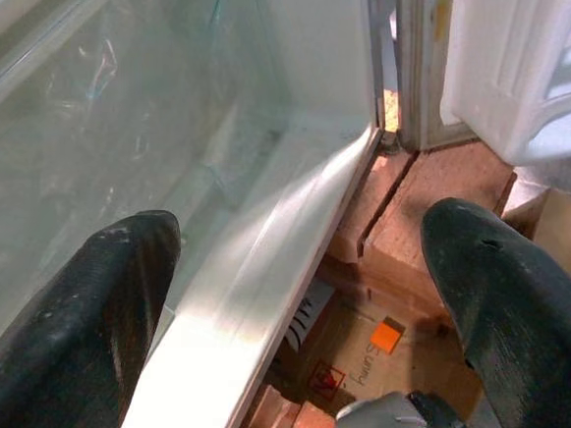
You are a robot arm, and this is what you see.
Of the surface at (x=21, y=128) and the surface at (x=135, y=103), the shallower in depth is the surface at (x=21, y=128).
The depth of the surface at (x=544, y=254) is 7.0 centimeters.
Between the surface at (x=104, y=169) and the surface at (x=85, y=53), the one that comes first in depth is the surface at (x=85, y=53).
